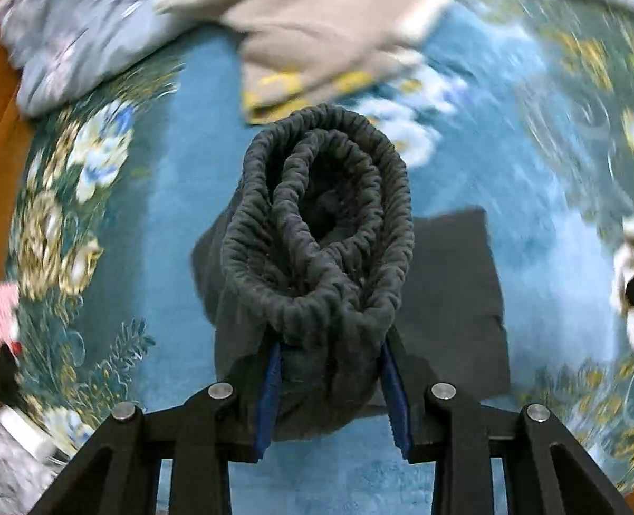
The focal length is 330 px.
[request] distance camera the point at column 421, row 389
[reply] 7.7 cm
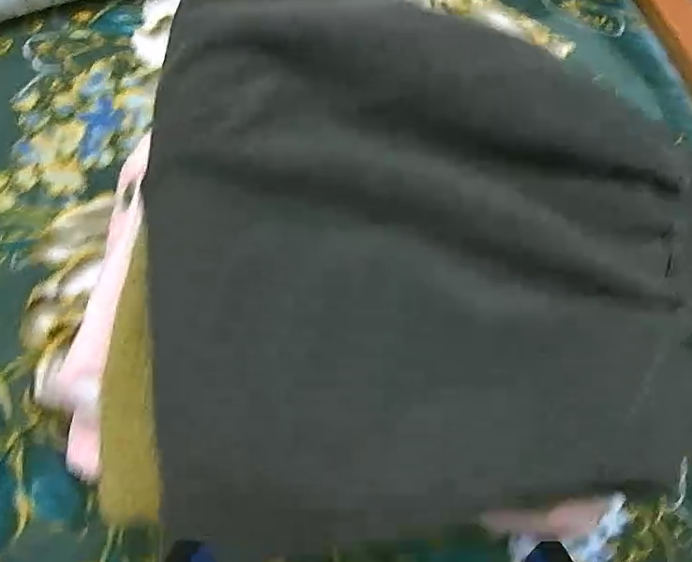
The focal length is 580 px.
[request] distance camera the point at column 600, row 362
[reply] 16.4 cm
